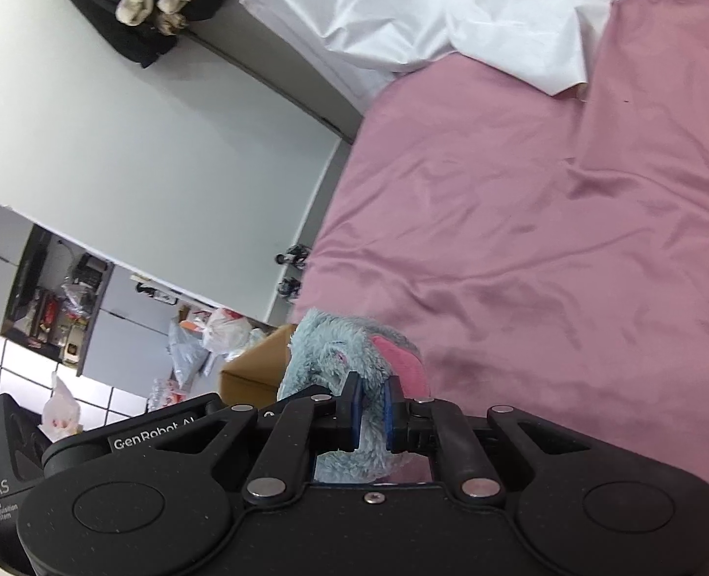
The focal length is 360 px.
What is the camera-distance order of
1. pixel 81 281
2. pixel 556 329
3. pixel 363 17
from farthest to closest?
pixel 81 281 → pixel 363 17 → pixel 556 329

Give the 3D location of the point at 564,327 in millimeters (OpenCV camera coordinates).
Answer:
(135, 26, 208)

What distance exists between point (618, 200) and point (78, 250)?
2971 mm

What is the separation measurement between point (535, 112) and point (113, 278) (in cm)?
243.6

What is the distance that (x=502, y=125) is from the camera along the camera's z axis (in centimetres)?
32.0

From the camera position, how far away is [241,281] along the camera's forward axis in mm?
1374

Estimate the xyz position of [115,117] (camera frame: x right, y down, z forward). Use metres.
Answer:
(-0.869, -0.613, 1.005)

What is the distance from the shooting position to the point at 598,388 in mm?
175

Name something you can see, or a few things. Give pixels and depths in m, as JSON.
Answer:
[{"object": "plush", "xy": [336, 358], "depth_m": 0.155}]

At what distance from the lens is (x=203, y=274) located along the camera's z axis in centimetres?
127.9

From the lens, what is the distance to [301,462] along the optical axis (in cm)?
6.5

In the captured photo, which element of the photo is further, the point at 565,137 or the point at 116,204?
the point at 116,204

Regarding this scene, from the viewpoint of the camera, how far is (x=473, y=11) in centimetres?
38.6

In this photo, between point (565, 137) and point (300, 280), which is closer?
point (565, 137)

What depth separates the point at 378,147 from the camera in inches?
19.19

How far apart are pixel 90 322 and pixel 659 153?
260.1 centimetres

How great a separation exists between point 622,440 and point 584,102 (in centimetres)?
27.5

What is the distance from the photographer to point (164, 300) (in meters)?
1.47
